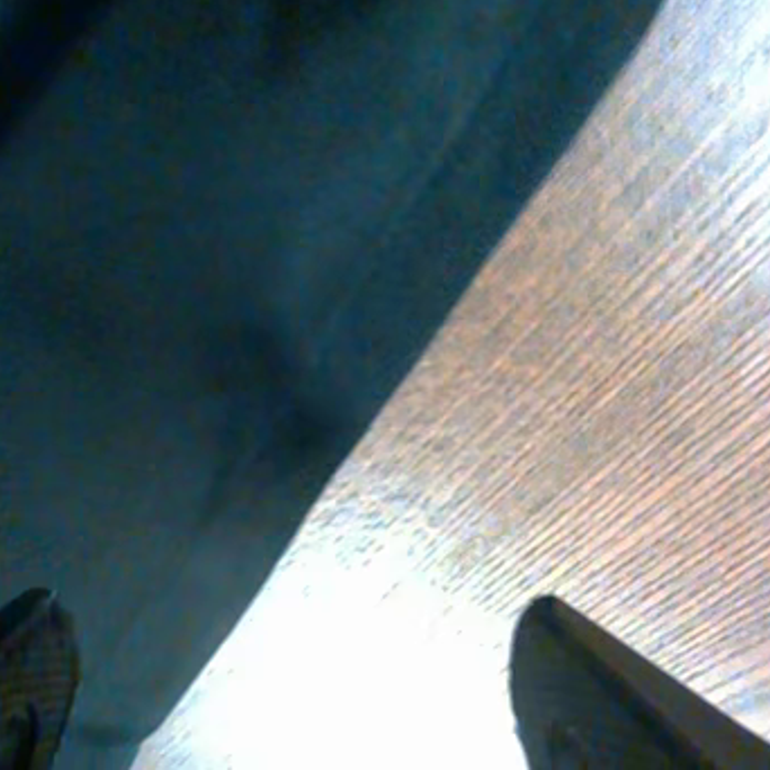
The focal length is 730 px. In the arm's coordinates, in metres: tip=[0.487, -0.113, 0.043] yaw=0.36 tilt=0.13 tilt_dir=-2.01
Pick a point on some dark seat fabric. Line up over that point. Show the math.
Dark seat fabric: pixel (246, 192)
Where the gripper would land: (318, 421)
Error right in the image ≈ -0.012 m
Error up in the image ≈ 0.044 m
Image right, in the arm's axes = (cos(yaw), sin(yaw)) = (cos(0.36), sin(0.36)) = (0.936, 0.352)
Image up, in the arm's axes = (-sin(yaw), cos(yaw)) = (-0.352, 0.936)
Move = error right * image right + error up * image up = -0.012 * (0.936, 0.352) + 0.044 * (-0.352, 0.936) = (-0.027, 0.037) m
Goal = tip + move = (0.487, -0.113) + (-0.027, 0.037) = (0.460, -0.076) m
Distance to move = sqrt((-0.027)^2 + 0.037^2) = 0.046 m
Lined up before moving (within 0.02 m)? 0.046 >= 0.02, so no
